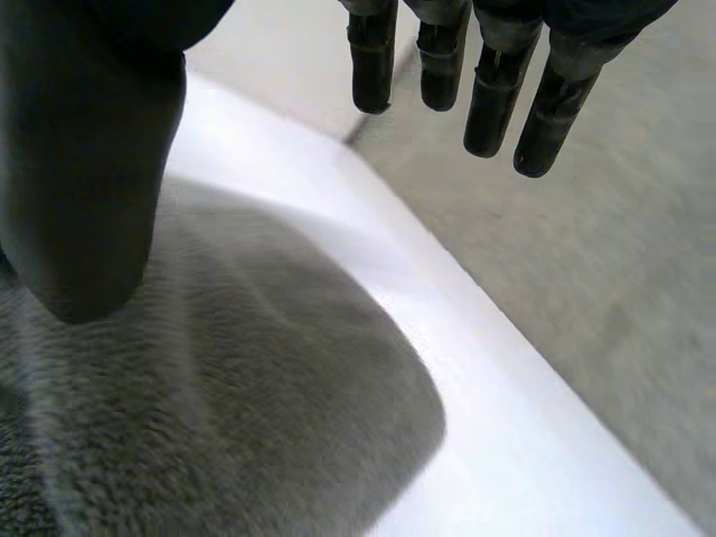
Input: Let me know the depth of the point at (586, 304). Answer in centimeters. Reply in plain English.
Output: The z-distance from the camera to the point at (586, 304) is 60.6 centimeters.
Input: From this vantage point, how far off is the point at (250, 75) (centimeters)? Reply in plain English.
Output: The depth of the point at (250, 75) is 71.2 centimeters.
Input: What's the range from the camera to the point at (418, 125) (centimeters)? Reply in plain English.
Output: In this image, the depth of the point at (418, 125) is roughly 82.5 centimeters.
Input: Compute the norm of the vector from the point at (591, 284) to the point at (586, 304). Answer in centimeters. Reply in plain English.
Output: Going straight from the point at (591, 284) to the point at (586, 304) covers 2.8 centimeters.
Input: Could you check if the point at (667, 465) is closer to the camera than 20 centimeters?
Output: no
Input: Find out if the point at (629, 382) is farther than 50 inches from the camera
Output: no
